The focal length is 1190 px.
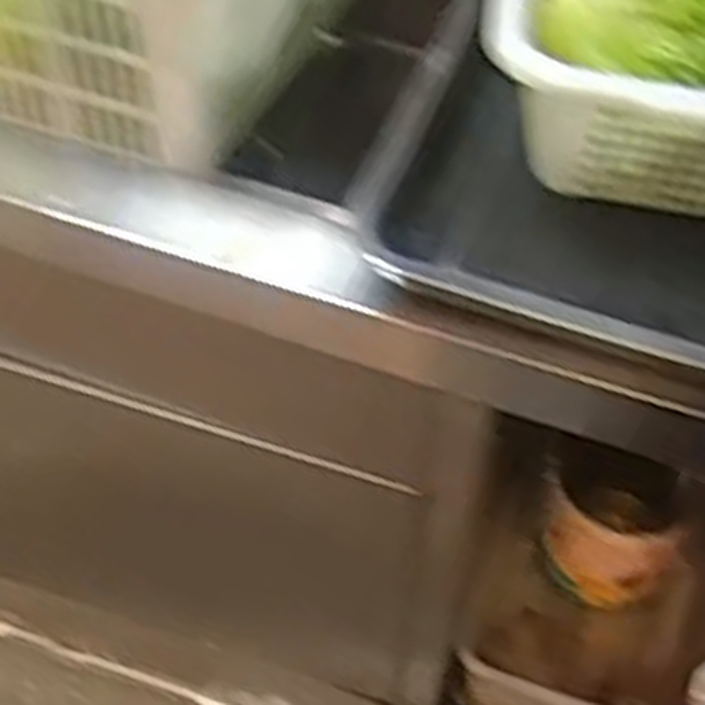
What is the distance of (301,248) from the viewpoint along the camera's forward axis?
722 mm

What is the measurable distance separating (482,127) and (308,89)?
1.698 ft

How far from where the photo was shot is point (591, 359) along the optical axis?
0.679 metres

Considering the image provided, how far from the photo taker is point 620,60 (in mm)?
696

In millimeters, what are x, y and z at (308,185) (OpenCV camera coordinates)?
(-42, -163, 1187)

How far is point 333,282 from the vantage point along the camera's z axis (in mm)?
700

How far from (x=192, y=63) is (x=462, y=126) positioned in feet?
0.582

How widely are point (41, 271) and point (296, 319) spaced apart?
0.183m

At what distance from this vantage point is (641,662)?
4.030 ft

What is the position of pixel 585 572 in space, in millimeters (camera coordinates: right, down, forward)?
(244, 230, 1229)

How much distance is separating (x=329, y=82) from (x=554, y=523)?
0.510m

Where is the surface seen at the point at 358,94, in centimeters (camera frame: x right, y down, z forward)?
(0.7, -26.7, 125.6)

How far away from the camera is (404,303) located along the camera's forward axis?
27.28 inches

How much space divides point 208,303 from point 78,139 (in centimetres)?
13.6

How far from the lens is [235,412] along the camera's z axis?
858 mm

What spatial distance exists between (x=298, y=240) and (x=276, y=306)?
4.4 centimetres

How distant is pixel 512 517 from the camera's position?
132.3 cm

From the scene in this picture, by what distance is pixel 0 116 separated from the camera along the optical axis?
784 mm
